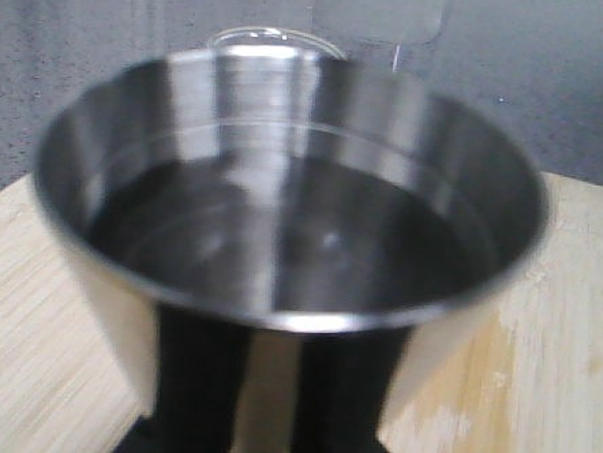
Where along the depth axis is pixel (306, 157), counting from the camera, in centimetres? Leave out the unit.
11
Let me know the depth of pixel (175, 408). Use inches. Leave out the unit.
3
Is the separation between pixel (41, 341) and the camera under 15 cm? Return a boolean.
False
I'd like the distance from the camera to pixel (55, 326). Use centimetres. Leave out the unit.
20
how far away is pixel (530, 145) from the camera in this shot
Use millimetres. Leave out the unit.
394
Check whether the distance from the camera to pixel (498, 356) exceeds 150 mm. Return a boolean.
True
